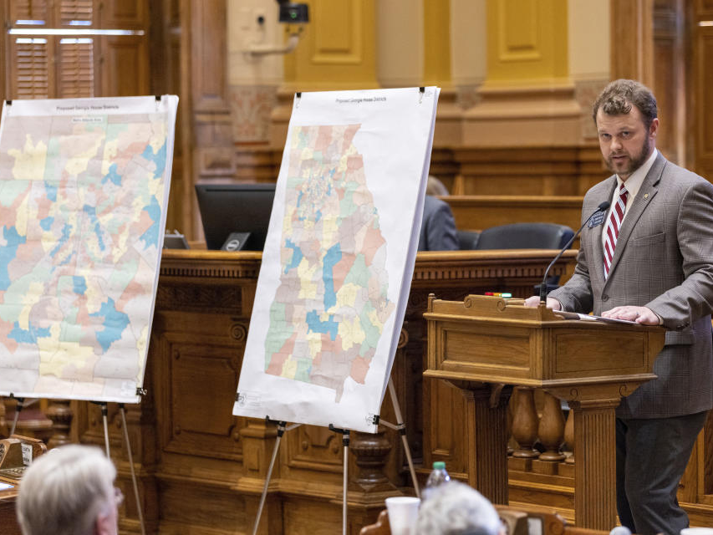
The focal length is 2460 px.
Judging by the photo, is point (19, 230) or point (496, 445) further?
point (19, 230)

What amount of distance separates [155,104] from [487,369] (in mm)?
3198

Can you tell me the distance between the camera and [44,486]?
4.23 metres

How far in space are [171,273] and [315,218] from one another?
1486 mm

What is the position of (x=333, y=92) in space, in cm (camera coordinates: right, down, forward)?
(-8, -59, 829)

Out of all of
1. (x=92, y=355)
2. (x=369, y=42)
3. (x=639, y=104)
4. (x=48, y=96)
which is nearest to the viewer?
(x=639, y=104)

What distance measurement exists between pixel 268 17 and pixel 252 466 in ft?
27.3

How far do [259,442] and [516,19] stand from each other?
29.0 ft

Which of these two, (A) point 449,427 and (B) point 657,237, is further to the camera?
(A) point 449,427

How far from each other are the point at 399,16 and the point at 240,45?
1763 mm

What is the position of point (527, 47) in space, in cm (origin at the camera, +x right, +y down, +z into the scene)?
(120, -154, 1724)

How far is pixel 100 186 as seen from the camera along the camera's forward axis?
907 centimetres

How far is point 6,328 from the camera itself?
9.14m

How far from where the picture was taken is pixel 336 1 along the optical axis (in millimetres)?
17656

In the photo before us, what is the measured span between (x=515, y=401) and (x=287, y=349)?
1.30m

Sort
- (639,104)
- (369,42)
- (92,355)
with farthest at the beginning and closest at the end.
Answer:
1. (369,42)
2. (92,355)
3. (639,104)

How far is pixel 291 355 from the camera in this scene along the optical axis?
7898 millimetres

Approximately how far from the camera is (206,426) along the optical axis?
373 inches

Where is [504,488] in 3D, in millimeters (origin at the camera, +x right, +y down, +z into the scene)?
(395, 590, 6559)

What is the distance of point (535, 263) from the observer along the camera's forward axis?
8.94 m

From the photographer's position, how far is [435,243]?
439 inches

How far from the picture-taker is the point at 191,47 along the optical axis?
1622 centimetres

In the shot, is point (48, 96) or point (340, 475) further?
point (48, 96)
